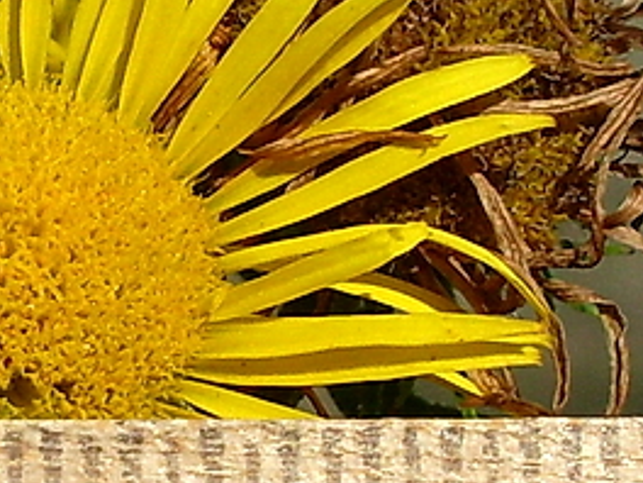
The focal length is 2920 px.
- What width must the gripper clear to close on the yellow petal @ <364, 347> in cm? Number only.
= 0.2
- What length does the yellow petal @ <364, 347> have in cm? Number only.
= 1.3
- What distance is the dried brown flower head @ <495, 15> from the camera at in cm? Number only.
= 11.6
